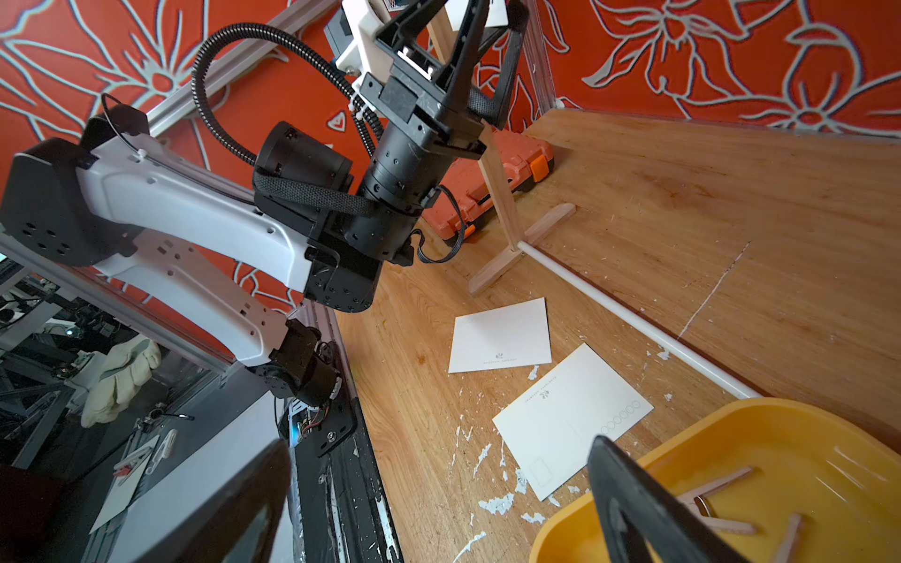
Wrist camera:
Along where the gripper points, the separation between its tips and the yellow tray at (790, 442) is 4 inches.
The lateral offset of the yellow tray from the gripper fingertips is 11 inches right.
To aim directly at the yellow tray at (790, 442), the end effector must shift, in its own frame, down.
